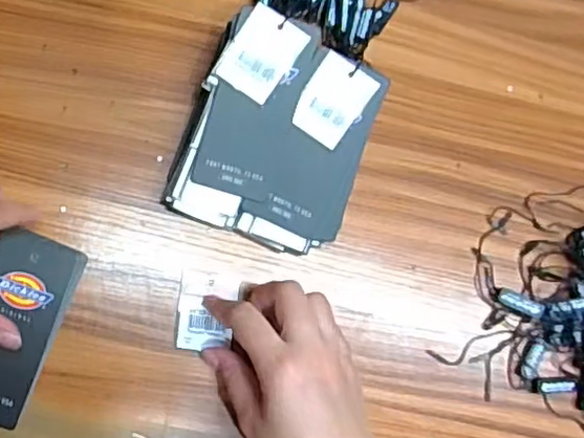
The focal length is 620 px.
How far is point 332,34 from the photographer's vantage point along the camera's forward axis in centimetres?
43.0

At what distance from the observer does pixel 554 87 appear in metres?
0.490

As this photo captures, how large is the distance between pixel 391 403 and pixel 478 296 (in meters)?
0.093

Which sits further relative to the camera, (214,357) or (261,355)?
(214,357)

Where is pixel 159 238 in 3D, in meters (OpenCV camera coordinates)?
(-0.084, 0.012, 0.383)

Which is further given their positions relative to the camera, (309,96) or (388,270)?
(388,270)

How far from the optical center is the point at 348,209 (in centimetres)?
43.0

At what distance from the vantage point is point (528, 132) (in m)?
0.479

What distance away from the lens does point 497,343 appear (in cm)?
45.0

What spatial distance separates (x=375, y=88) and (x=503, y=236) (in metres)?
0.140

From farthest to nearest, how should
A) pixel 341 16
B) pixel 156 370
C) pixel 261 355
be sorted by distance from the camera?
1. pixel 341 16
2. pixel 156 370
3. pixel 261 355

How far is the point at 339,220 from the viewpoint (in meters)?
0.414

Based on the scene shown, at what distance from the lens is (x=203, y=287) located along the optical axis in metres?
0.388

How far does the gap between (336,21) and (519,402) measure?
0.275 meters

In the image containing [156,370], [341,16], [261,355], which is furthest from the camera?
[341,16]

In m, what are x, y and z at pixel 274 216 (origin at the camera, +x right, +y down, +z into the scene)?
(-0.014, -0.001, 0.396)

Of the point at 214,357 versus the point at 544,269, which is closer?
the point at 214,357

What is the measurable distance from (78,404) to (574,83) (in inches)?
15.87

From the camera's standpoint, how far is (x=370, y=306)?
1.394 ft

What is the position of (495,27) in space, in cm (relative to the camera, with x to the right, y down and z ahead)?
(13.2, -13.2, 48.3)

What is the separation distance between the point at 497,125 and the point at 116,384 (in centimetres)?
30.9

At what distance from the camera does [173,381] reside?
376mm

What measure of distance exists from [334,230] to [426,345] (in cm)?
9.8
